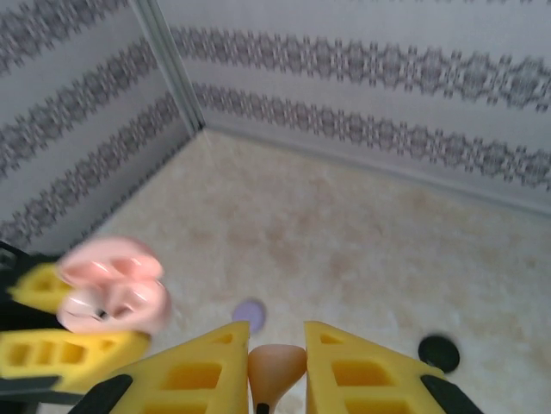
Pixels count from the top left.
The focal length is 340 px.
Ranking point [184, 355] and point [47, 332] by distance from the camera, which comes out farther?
point [47, 332]
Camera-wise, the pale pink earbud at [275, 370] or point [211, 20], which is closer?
pale pink earbud at [275, 370]
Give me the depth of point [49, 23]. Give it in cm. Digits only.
58.0
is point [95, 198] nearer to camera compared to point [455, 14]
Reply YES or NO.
NO.
